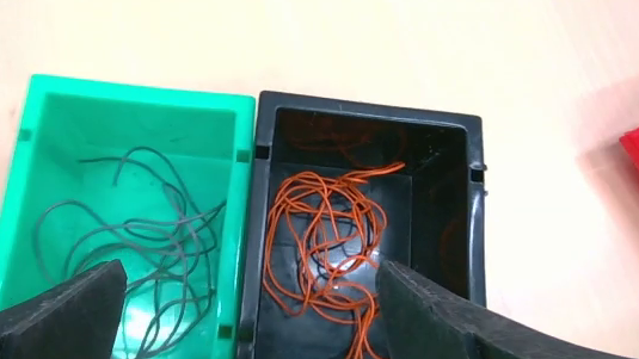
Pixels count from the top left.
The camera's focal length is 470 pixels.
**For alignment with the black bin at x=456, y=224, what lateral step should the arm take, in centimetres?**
I'd say 10.8 cm right.

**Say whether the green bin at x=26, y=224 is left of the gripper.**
Yes

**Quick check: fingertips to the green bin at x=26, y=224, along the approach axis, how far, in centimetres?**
7.8 cm or so.

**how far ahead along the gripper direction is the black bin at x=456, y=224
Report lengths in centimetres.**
Looks like 7.5 cm.

